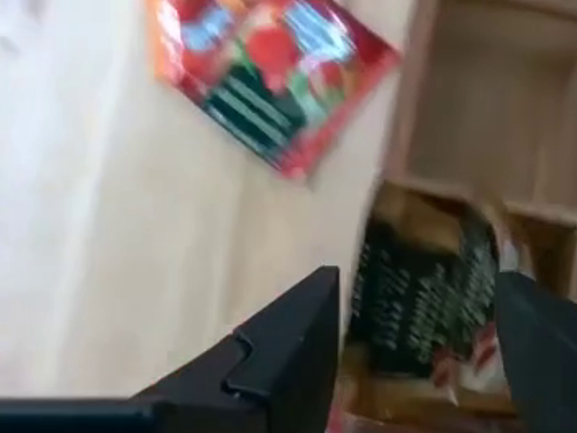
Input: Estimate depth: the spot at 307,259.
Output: about 22.9 cm
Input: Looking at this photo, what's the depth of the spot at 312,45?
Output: about 23.2 cm
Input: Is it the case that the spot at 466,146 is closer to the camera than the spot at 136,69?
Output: yes
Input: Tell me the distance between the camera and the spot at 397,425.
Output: about 15.6 cm
